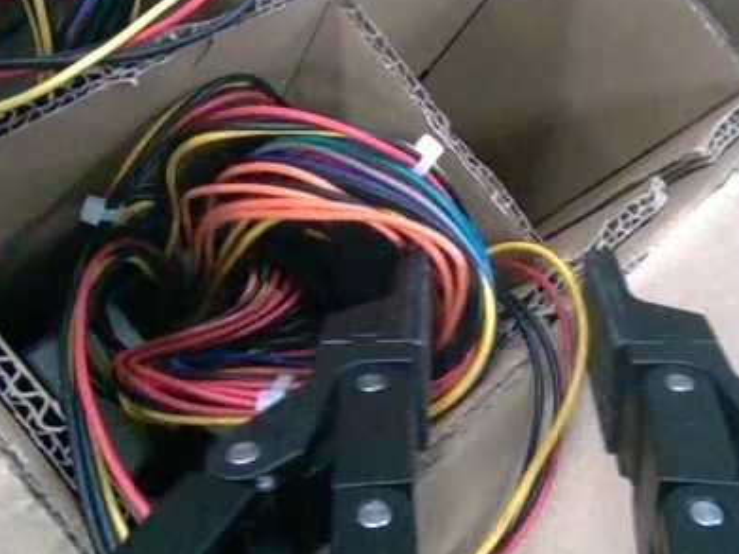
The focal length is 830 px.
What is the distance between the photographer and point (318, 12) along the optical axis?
18.3cm

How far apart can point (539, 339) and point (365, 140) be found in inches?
2.13

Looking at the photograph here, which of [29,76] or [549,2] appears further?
[549,2]

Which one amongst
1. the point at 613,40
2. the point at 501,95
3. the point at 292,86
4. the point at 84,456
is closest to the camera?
the point at 84,456

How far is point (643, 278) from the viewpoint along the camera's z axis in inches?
6.95

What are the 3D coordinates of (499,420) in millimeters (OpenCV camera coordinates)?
(25, 28, 157)

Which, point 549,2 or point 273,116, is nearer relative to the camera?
point 273,116

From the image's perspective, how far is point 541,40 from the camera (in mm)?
271

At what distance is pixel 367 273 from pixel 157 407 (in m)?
0.050

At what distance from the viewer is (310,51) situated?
0.194 meters

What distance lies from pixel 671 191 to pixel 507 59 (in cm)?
10.6

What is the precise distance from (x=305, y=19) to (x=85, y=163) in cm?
5.6

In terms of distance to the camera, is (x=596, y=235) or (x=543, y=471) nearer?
(x=543, y=471)

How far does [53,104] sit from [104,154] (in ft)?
0.080

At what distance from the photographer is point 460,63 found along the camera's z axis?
305 mm

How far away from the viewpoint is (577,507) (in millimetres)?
168

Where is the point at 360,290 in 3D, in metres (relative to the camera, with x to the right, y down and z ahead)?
(-0.002, 0.003, 0.178)

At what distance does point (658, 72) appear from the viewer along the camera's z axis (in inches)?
9.57

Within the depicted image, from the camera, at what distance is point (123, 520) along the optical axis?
5.31 inches

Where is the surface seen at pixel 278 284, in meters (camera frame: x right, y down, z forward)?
(-0.018, 0.002, 0.175)

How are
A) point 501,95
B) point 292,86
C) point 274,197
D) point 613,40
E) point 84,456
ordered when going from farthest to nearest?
point 501,95 > point 613,40 > point 292,86 > point 274,197 > point 84,456

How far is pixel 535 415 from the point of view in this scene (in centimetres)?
15.9

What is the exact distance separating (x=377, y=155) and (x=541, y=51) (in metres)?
0.128
